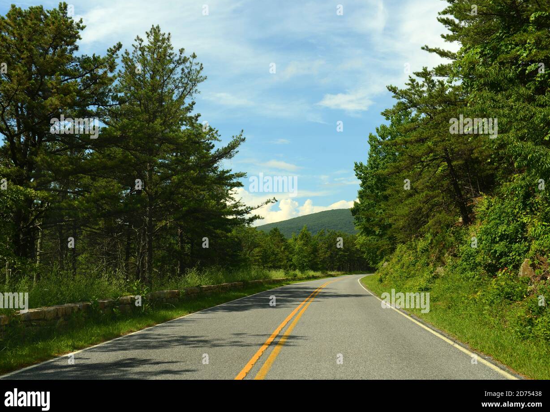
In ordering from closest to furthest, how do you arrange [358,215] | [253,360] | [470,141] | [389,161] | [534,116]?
1. [253,360]
2. [534,116]
3. [470,141]
4. [389,161]
5. [358,215]

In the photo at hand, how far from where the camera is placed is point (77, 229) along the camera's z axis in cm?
3311

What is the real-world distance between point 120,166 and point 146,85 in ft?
23.9

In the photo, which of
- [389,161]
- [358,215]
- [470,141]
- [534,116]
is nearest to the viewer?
[534,116]

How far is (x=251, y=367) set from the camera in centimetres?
610

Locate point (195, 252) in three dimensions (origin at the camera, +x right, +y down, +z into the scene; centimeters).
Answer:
(-701, 412, 3306)

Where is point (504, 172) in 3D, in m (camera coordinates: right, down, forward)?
(10.70, -1.54, 17.63)

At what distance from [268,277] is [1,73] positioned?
2630cm

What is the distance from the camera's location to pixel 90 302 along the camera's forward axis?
10.8 m

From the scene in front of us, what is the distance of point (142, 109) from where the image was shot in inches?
908

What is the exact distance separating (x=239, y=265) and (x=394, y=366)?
32.4m

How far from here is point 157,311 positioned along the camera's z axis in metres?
13.6

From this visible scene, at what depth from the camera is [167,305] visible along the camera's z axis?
602 inches

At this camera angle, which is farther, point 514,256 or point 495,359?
point 514,256

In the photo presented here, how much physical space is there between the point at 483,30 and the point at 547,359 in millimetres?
11829

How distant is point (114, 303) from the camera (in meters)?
12.0

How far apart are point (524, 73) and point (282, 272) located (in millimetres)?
35903

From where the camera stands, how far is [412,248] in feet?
90.8

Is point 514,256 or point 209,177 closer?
point 514,256

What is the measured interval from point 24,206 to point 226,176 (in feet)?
53.2

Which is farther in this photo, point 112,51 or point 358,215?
point 358,215

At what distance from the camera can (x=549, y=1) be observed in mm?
11479
